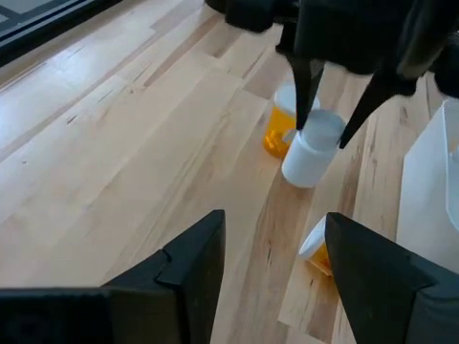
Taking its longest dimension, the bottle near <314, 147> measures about 7.4 cm.
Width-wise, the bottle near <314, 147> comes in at 3.9 cm.
